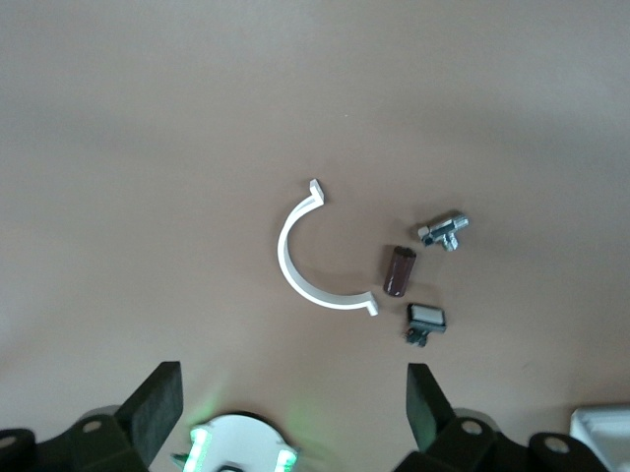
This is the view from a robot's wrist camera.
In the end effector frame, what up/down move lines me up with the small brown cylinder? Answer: In the tool frame, the up-or-down offset from the tool line to the small brown cylinder is 1.3 cm up.
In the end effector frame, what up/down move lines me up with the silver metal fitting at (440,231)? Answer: In the tool frame, the up-or-down offset from the tool line to the silver metal fitting at (440,231) is 4.7 cm up.
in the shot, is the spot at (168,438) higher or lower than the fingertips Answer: The spot at (168,438) is lower in the shot.
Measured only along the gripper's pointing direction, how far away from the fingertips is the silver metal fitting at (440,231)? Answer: The fingertips would draw level with the silver metal fitting at (440,231) after a forward move of 30.0 cm.
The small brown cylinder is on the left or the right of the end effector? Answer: Relative to my fingers, the small brown cylinder is on my right.
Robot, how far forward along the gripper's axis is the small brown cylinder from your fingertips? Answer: Along where the gripper points, the separation between its tips and the small brown cylinder is 31.0 cm.
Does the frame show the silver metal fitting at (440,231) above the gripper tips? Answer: Yes.
